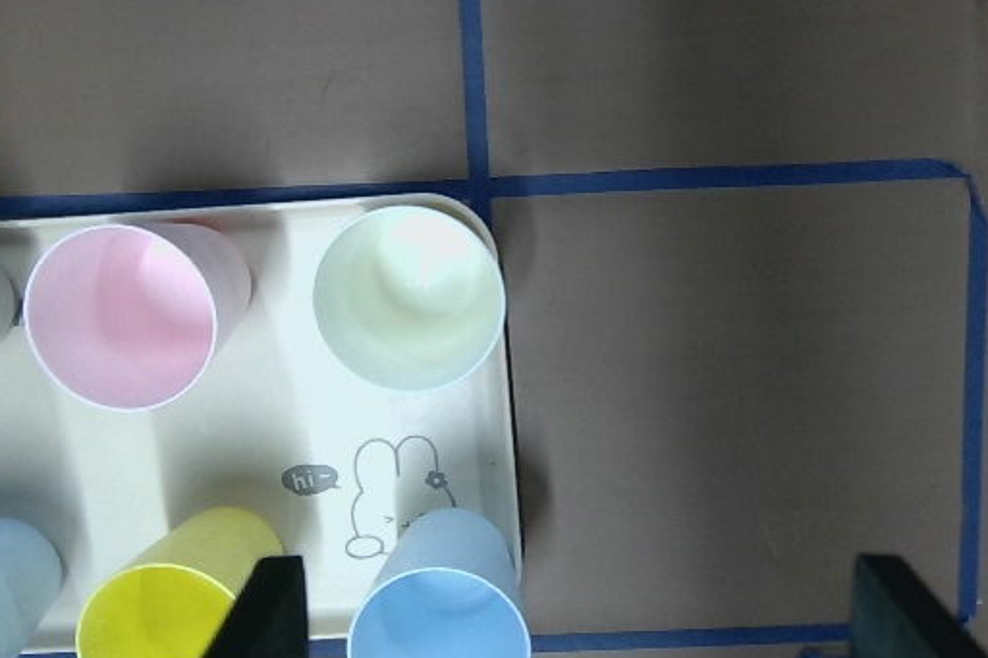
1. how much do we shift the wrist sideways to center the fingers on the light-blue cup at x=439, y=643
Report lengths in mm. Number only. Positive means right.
-52
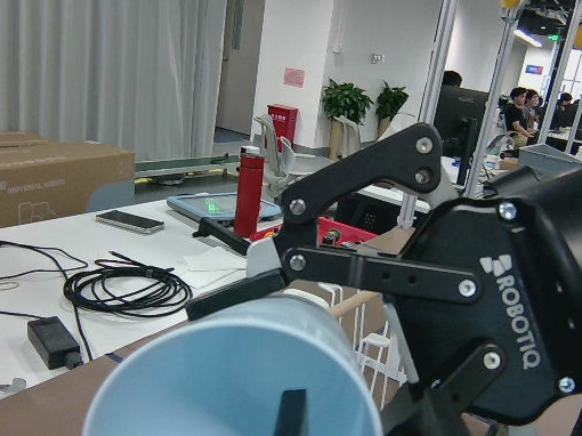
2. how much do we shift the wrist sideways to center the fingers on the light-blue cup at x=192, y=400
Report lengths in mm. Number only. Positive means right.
-67
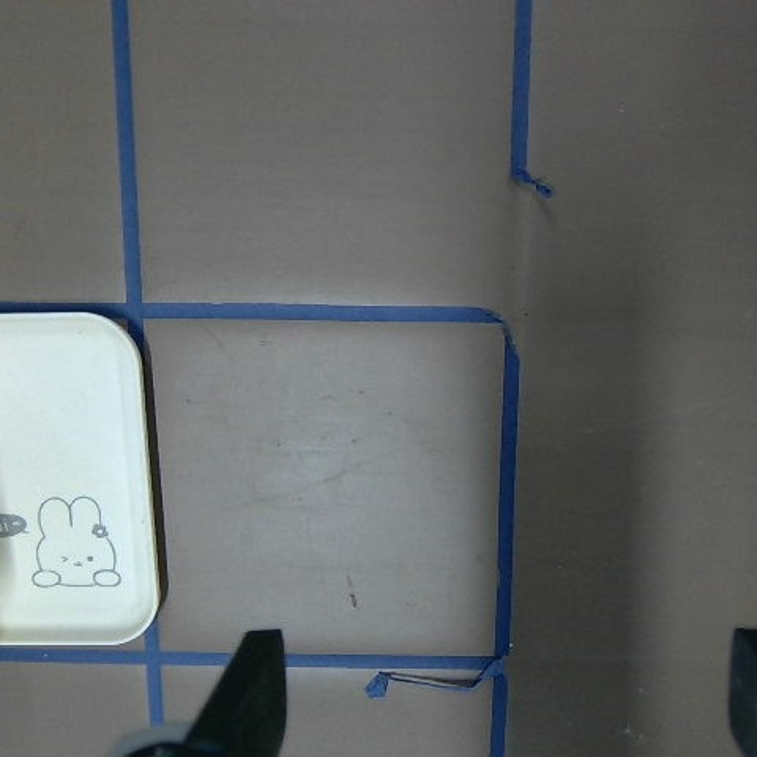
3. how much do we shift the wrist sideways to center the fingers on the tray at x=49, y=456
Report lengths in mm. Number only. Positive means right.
-282
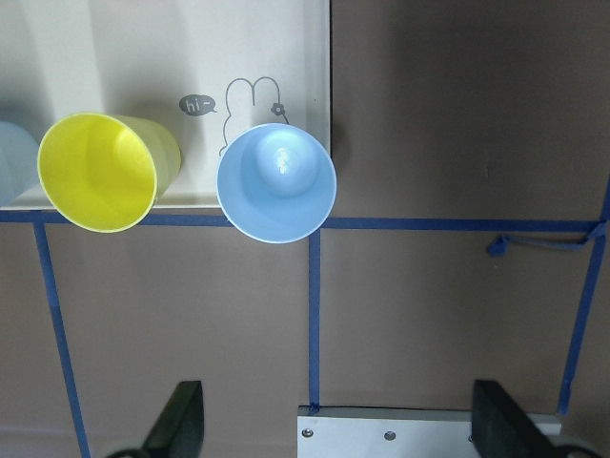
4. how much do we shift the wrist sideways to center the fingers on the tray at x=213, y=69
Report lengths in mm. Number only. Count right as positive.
-86
